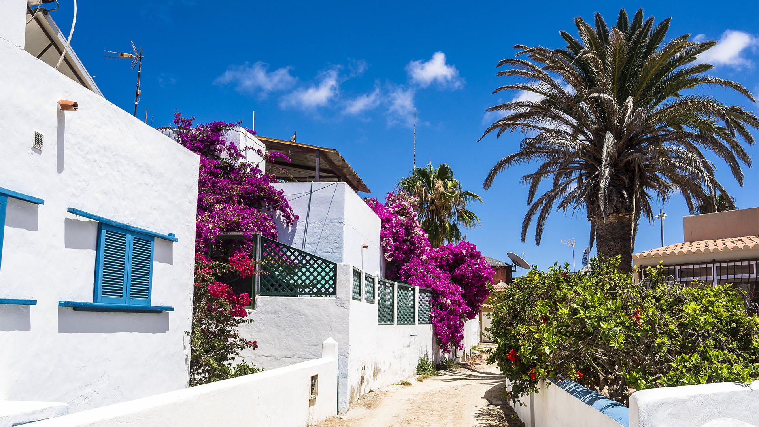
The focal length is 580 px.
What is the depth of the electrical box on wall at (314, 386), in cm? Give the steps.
Opposite edges: (314, 375), (313, 398)
Real span: about 37.1 cm
Span in the image = sqrt((314 - 313)^2 + (398 - 375)^2) = 23 px
Distance = focal length * real span / span in the image = 580 * 37.1 / 23 = 935.6 cm
